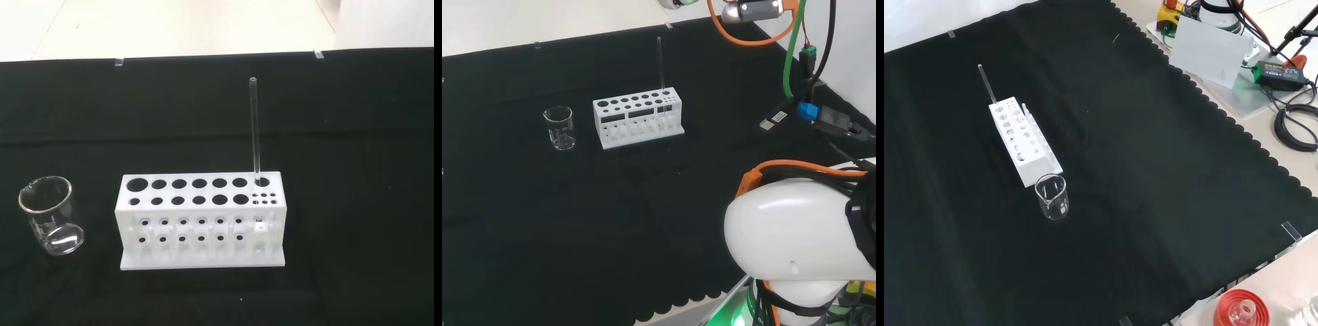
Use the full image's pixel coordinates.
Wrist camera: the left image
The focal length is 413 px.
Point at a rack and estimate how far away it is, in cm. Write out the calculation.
Pixel: (204, 227)
Edge pixels: (117, 222), (285, 218)
Size in pixels = √((285 − 117)² + (222 − 218)²) = 168 px
Actual size ≈ 22.8 cm
Depth = focal length × actual size ÷ size in pixels = 413 × 22.8 ÷ 168 = 56.0 cm
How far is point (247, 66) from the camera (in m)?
1.011
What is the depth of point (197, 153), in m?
0.770
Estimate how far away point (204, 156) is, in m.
0.761
